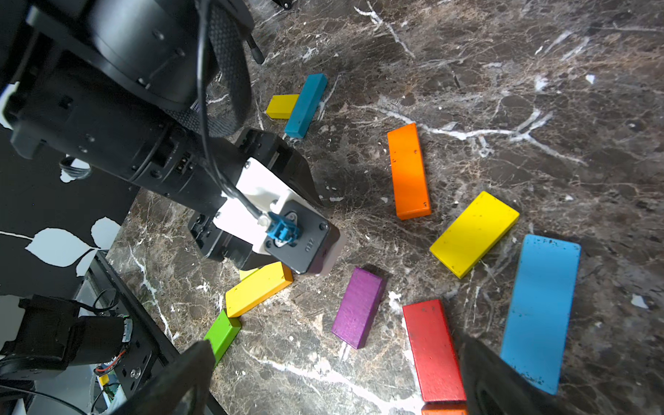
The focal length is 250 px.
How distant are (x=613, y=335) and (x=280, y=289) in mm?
261

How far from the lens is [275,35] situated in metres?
0.494

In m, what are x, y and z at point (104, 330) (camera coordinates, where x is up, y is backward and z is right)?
(-0.172, -0.364, -0.341)

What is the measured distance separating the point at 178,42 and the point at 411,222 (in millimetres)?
203

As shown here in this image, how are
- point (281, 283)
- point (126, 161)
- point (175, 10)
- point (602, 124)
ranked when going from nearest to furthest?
point (175, 10) → point (126, 161) → point (602, 124) → point (281, 283)

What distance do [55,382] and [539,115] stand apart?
870 millimetres

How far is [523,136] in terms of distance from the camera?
0.206 meters

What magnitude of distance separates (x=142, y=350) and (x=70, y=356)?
81 millimetres

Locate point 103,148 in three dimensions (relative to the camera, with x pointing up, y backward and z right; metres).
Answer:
(0.030, -0.136, -0.126)

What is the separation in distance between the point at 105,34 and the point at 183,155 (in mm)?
63

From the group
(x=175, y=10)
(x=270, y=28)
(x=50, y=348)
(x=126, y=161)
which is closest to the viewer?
(x=175, y=10)

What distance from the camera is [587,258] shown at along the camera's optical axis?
16.1 centimetres

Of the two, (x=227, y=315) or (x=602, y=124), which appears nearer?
(x=602, y=124)

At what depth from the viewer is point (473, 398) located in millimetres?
82

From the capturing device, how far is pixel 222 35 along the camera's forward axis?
4.50 inches

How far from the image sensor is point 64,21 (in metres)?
0.103

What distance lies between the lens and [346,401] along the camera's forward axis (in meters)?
0.205

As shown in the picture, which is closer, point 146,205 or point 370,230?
point 370,230

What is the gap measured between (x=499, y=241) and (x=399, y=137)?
125 millimetres

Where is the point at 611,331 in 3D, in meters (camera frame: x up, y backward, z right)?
(-0.069, -0.145, 0.167)

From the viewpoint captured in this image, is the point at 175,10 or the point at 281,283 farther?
the point at 281,283

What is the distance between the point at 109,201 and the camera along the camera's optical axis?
595 mm

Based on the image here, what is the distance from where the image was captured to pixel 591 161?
17.8 cm
